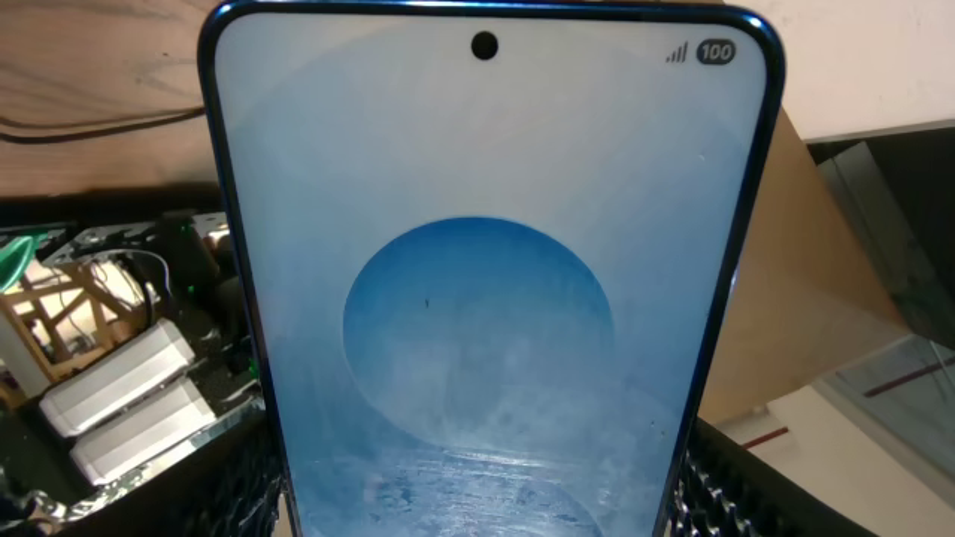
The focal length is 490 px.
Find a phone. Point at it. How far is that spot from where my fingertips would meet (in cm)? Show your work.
Where the fingertips would meet: at (476, 440), depth: about 9.5 cm
Phone: at (493, 157), depth: about 6.6 cm
Forward = object depth - fingertip depth = 6.6 - 9.5 = -2.9 cm
Right of the fingertips: about 0.3 cm
Down from the fingertips: about -4.9 cm
Total distance = sqrt(forward^2 + right^2 + down^2) = sqrt((-2.9)^2 + 0.3^2 + (-4.9)^2) = 5.7 cm
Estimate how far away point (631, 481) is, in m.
0.09
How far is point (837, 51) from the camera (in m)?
0.65
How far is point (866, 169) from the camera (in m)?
0.79
